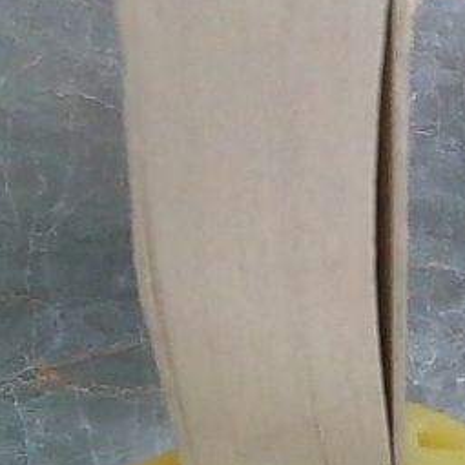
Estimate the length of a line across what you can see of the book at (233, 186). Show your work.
Real span ≈ 1.8 cm
Edges: (130, 186), (405, 186)
Span in the image = 405 - 130 = 275 px
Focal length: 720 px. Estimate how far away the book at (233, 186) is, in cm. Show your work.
Distance from the camera = focal length * real span / span in the image = 720 * 1.8 / 275 = 4.7 cm
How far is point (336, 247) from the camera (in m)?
0.05
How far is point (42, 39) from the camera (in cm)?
26.4
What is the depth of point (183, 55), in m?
0.04
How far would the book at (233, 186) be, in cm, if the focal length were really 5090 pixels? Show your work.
Distance from the camera = focal length * real span / span in the image = 5090 * 1.8 / 275 = 33.3 cm
